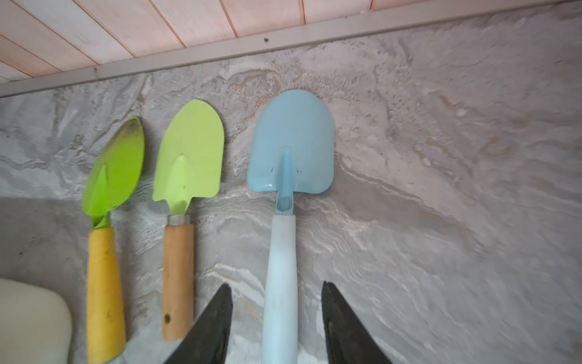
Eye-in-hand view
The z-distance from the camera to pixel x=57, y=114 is 25.1 centimetres.
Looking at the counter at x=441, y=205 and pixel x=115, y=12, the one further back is pixel x=115, y=12.
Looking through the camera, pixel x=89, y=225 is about 21.1 centimetres away.
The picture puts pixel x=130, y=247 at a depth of 19.5 centimetres.
